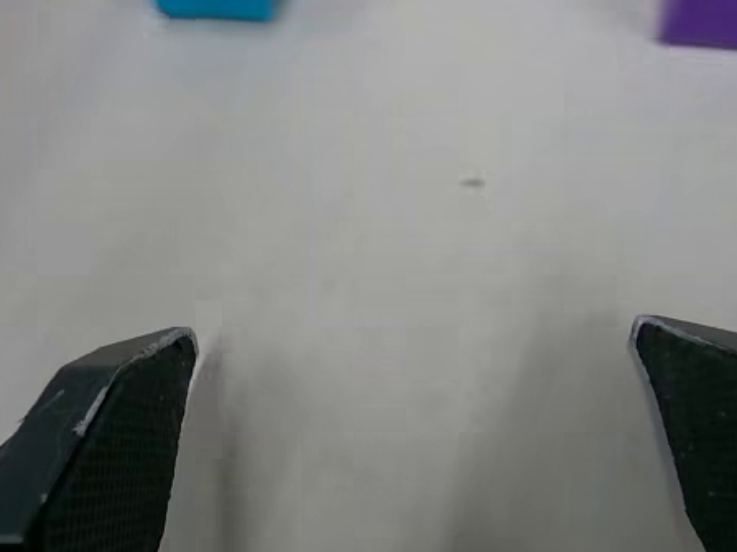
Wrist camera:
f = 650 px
The spot at pixel 308,281 vs the spot at pixel 53,418: is the first one nearer the camera? Yes or no? -> No
Looking at this photo, is the spot at pixel 581,257 or the spot at pixel 395,519 farther from where the picture was taken? -> The spot at pixel 581,257
Judging from the image, how far is the spot at pixel 53,418 from the spot at pixel 415,262? No need to be exact. Spell it out. -> Seven centimetres
Please tell me the depth of the spot at pixel 415,262 as seen from the camera. No need to be exact. Spell it out. -> Twelve centimetres
